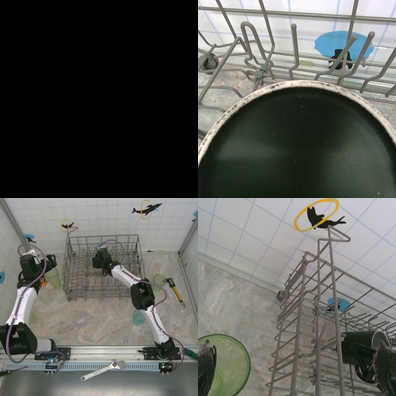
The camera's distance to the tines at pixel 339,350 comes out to 18.0 centimeters.
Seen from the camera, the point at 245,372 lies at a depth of 21.4 centimeters.
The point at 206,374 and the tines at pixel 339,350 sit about 13.4 centimeters from each other.
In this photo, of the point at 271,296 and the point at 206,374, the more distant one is the point at 271,296.
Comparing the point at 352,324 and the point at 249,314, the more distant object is the point at 352,324.
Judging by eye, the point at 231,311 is 40.1 centimeters from the camera.
